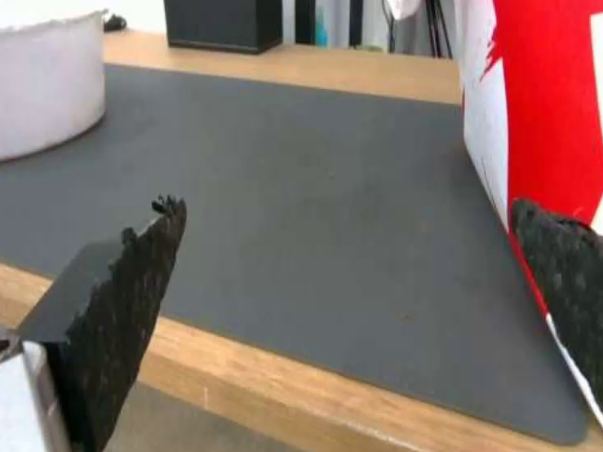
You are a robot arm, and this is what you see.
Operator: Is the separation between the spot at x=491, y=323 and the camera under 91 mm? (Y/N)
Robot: N.
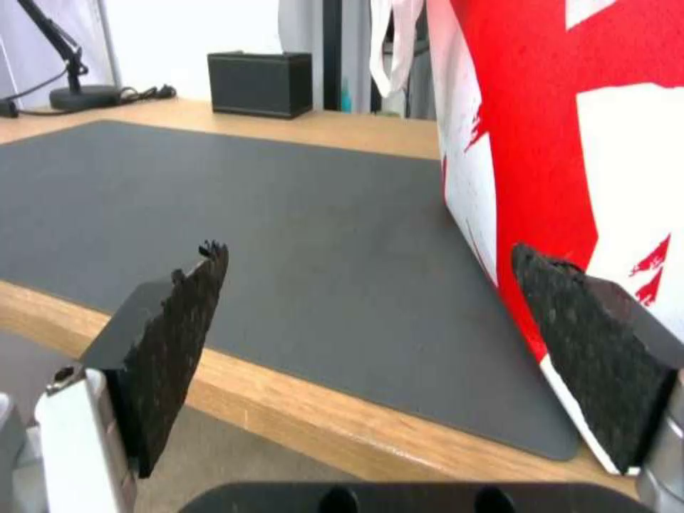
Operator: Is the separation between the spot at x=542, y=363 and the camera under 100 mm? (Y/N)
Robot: N.
